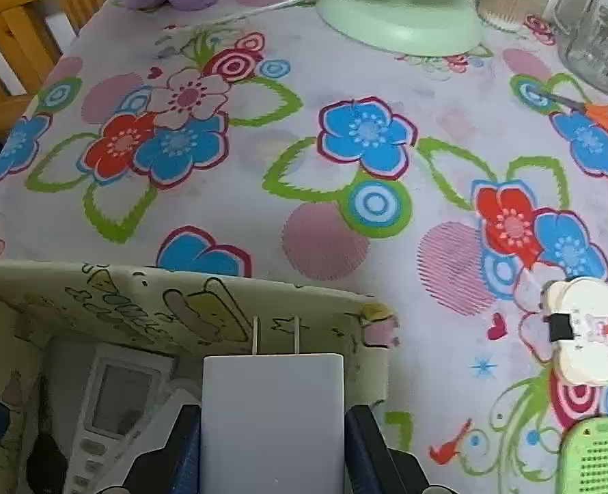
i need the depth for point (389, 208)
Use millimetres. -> It's 272mm away.
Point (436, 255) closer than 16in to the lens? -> Yes.
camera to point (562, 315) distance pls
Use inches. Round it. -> I'd estimate 9in.
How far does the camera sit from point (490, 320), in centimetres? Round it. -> About 24cm from the camera.
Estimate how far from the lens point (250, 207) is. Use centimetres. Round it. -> It's about 27cm away.
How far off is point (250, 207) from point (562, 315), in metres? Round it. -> Looks like 0.21m.
